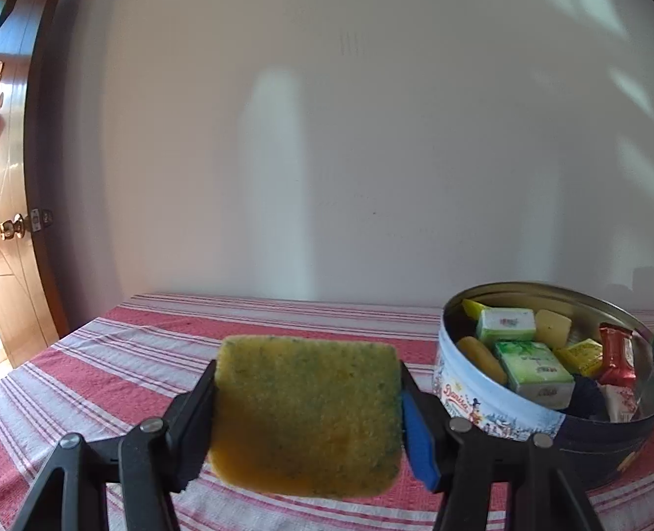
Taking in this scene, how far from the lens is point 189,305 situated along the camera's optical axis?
455 mm

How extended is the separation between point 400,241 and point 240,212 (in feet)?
0.794

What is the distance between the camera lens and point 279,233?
1.455ft

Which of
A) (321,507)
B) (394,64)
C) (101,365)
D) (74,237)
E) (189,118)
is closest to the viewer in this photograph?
(321,507)

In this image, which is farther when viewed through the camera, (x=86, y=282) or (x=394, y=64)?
(x=86, y=282)

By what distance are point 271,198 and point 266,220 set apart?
3.4 centimetres

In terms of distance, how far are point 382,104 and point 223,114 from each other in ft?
0.785

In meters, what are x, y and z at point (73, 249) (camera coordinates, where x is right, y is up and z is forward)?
(-0.658, 0.059, 0.582)

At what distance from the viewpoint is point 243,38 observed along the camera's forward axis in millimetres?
365

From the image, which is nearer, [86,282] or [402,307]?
[402,307]

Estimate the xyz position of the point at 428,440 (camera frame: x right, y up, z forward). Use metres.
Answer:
(0.028, -0.047, 0.069)

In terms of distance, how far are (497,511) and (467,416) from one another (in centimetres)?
7.2

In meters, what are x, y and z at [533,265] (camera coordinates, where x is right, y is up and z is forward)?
(0.298, 0.006, 0.362)

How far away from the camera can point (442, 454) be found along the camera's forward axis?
0.214 feet

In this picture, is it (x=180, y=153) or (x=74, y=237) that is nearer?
(x=180, y=153)

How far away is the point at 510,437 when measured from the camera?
0.437 ft

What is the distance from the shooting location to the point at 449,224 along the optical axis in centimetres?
38.1

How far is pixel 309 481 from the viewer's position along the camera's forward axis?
0.254 ft

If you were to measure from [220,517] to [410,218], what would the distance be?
15.12 inches

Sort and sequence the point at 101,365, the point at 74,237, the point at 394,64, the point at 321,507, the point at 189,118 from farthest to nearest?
the point at 74,237 > the point at 189,118 > the point at 394,64 > the point at 101,365 > the point at 321,507

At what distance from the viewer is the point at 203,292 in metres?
0.507

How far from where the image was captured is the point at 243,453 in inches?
3.17

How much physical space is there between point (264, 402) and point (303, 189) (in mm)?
361
